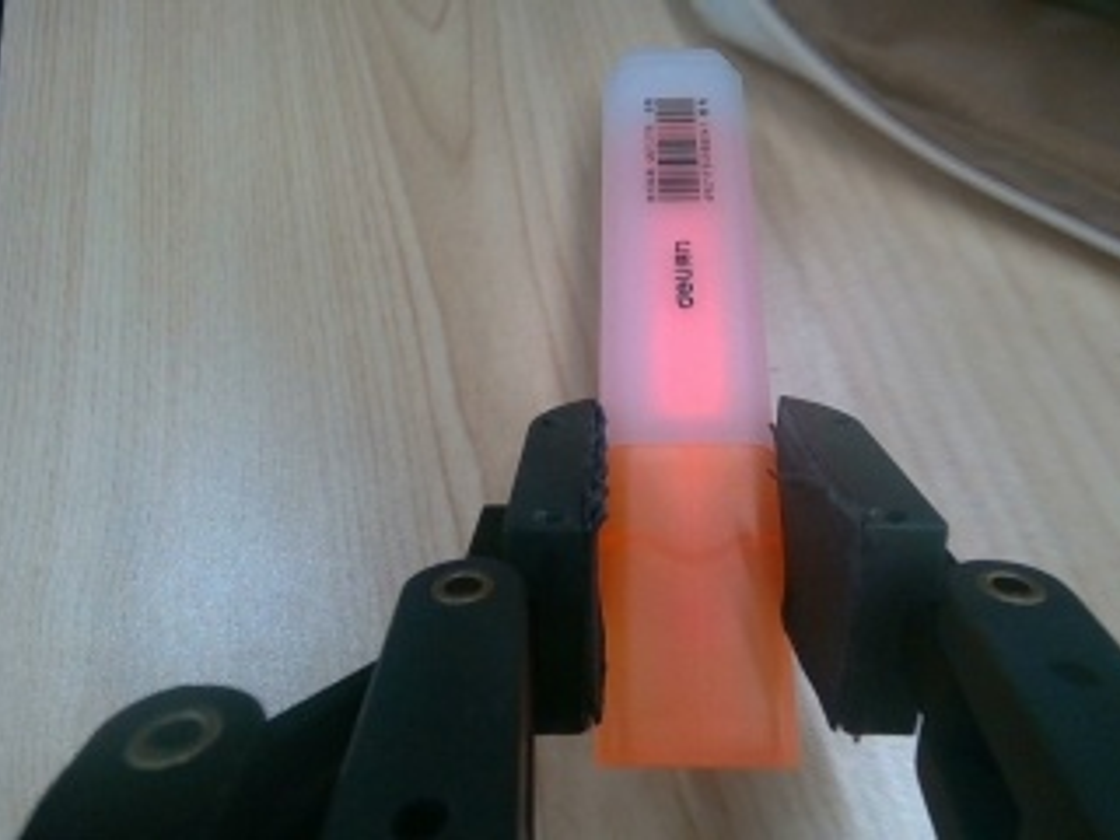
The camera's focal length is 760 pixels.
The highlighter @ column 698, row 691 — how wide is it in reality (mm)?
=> about 20 mm
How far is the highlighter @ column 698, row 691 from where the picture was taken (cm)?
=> about 7.3 cm
